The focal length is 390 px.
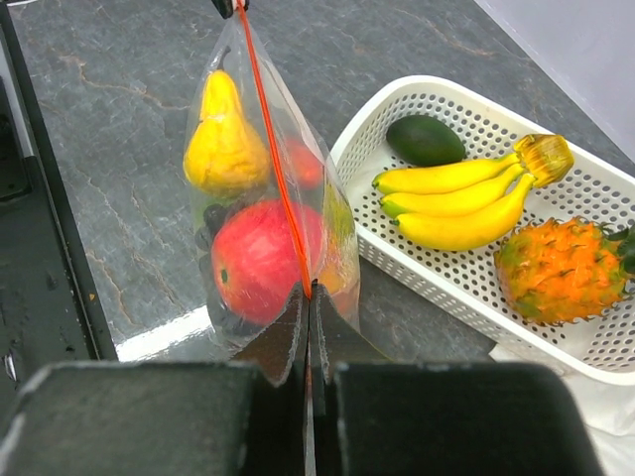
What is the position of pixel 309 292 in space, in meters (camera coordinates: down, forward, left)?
(0.018, 0.133, 0.002)

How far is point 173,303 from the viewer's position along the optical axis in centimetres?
38.9

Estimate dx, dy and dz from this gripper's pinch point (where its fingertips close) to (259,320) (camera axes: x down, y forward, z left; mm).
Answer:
(28, 83, 32)

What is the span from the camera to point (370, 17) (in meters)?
0.623

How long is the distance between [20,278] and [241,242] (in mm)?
288

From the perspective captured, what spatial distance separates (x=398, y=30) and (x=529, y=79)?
8.64 inches

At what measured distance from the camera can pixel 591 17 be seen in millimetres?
543

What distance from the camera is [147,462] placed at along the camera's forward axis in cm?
2.9

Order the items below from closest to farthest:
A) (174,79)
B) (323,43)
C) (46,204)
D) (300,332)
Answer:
(300,332), (46,204), (174,79), (323,43)

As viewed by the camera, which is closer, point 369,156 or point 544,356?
point 544,356

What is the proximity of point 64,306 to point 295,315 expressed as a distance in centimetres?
36.1

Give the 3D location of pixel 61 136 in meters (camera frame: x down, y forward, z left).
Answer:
(-0.123, 0.460, 0.305)

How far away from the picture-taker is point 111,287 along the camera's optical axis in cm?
38.9

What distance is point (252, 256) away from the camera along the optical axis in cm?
23.0

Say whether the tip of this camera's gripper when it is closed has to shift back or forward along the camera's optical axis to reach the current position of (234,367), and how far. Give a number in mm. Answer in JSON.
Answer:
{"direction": "back", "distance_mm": 114}

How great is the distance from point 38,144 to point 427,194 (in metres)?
0.458

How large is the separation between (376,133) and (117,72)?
0.354 meters

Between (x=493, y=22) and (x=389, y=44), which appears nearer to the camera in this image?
(x=389, y=44)

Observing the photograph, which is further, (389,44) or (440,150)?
(389,44)

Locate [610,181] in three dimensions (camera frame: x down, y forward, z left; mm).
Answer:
(-63, 423, -326)

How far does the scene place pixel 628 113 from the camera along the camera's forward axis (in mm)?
544

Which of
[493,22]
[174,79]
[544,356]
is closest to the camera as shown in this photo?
[544,356]

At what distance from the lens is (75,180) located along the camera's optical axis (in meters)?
0.436

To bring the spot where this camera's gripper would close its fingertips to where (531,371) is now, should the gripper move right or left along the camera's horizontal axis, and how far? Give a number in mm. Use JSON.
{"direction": "right", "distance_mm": 21}

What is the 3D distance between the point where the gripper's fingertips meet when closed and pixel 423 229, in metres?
0.262

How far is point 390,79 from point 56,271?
0.489 meters

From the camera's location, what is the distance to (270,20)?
23.30 inches
